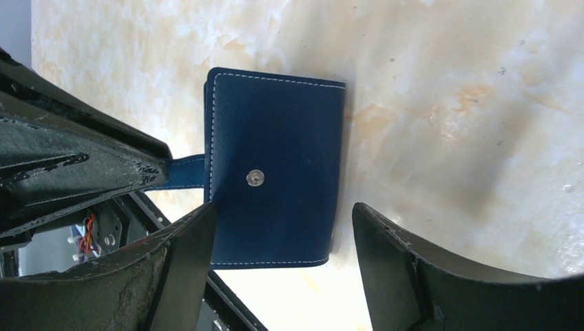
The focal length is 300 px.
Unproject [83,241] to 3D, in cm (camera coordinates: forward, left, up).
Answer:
(40.6, 28.7, -10.1)

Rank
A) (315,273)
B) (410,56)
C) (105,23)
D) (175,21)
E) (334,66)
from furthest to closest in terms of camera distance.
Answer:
1. (105,23)
2. (175,21)
3. (315,273)
4. (334,66)
5. (410,56)

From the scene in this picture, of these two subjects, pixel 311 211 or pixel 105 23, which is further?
pixel 105 23

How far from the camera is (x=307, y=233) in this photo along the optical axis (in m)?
0.17

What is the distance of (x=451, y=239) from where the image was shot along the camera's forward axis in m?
0.14

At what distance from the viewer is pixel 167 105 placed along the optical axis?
0.27 meters

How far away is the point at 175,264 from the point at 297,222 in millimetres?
80

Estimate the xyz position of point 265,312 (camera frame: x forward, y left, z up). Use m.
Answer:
(0.230, 0.021, -0.112)

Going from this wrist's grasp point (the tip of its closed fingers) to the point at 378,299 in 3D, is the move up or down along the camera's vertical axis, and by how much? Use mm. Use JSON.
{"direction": "down", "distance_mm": 27}

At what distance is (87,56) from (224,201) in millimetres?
325

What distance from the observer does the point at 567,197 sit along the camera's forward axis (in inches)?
4.64

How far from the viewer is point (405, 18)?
0.14 meters

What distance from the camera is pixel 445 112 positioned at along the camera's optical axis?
5.48 inches

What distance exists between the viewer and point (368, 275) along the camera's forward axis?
121 millimetres

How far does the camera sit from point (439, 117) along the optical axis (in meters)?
0.14

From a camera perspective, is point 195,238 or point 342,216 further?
point 342,216

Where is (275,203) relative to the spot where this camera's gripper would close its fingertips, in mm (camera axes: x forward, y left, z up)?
(9, 5, 2)

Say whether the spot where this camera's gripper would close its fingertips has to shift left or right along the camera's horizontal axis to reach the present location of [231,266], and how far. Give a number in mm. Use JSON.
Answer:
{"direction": "left", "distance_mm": 29}

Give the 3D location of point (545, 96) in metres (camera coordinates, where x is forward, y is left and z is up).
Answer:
(0.117, -0.101, 0.028)

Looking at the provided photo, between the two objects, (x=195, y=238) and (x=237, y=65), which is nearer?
(x=195, y=238)

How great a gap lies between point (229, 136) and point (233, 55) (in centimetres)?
9.4

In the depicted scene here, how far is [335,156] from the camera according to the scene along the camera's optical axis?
0.537 feet

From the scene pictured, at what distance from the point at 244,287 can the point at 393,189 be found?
0.494 feet

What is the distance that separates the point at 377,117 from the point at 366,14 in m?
0.05

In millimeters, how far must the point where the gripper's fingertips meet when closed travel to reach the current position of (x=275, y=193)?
12

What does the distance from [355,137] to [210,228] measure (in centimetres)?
9.1

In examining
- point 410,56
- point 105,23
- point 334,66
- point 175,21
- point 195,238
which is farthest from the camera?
point 105,23
